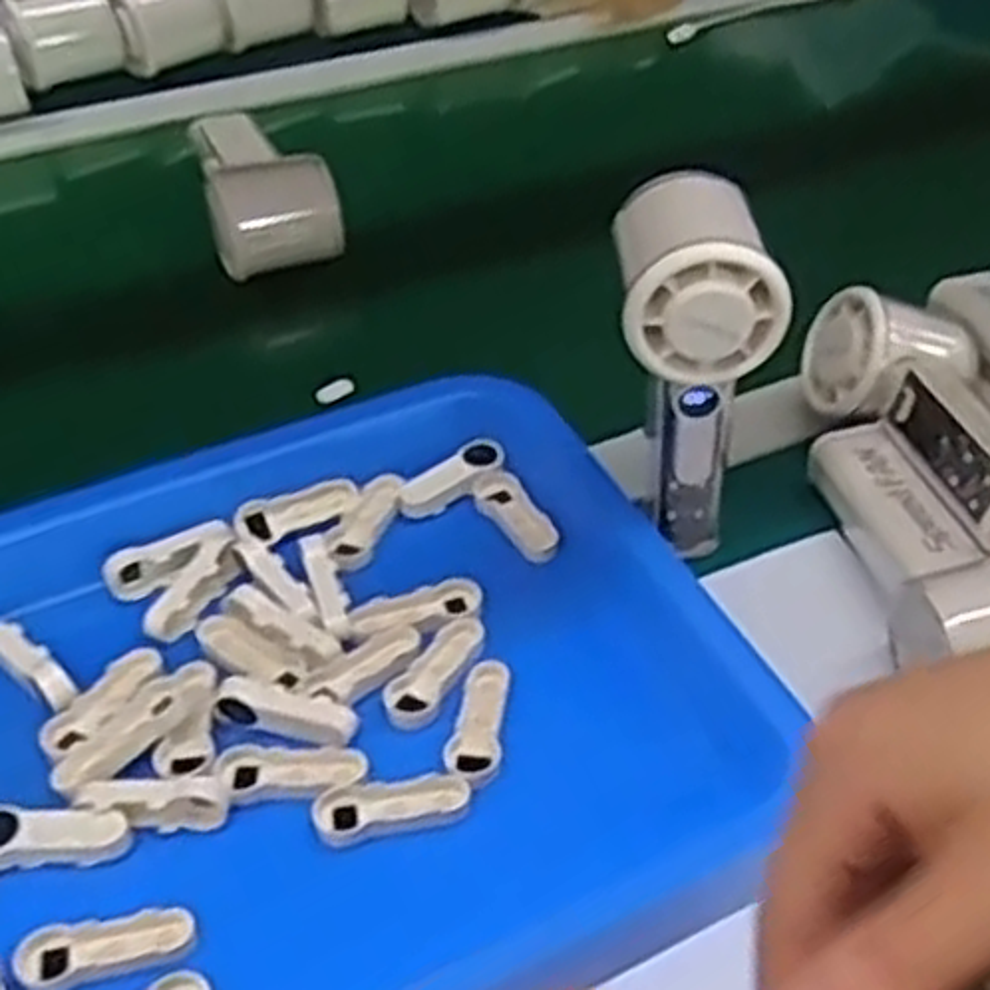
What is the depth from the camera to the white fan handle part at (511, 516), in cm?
54.8
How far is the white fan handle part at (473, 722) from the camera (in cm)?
46.7
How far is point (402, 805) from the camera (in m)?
0.439
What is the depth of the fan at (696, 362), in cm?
50.3
